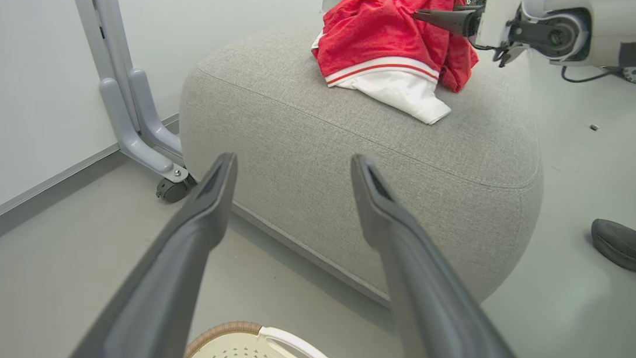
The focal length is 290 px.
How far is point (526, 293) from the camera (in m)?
0.556
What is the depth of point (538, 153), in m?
0.356
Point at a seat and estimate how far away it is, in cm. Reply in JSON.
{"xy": [320, 139], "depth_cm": 37.0}
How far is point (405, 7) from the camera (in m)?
0.364
